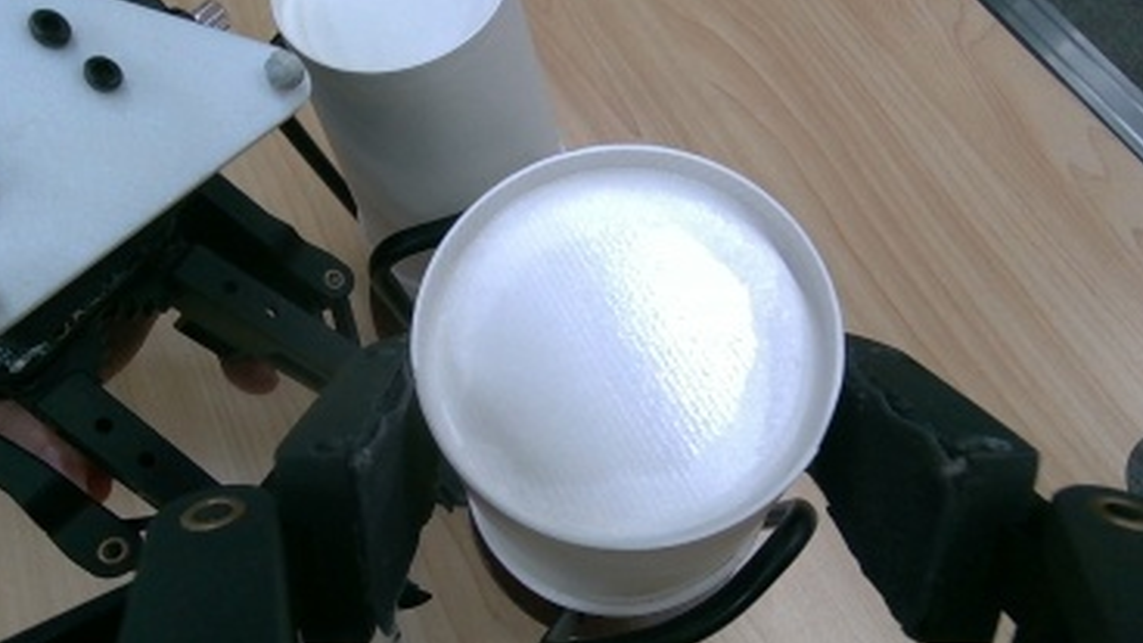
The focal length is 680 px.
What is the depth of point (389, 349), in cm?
9.2
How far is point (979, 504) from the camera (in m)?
0.068
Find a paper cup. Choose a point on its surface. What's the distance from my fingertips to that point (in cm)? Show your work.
Where the fingertips would meet: pixel (620, 383), depth ≈ 11.2 cm
Paper cup: pixel (628, 321), depth ≈ 8.8 cm
Forward = object depth − fingertip depth = 8.8 − 11.2 = -2.4 cm
Right of the fingertips ≈ -0.1 cm
Down from the fingertips ≈ -0.9 cm
Total distance = √(forward² + right² + down²) = √((-2.4)² + (-0.1)² + (-0.9)²) = 2.6 cm
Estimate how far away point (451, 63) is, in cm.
14.7
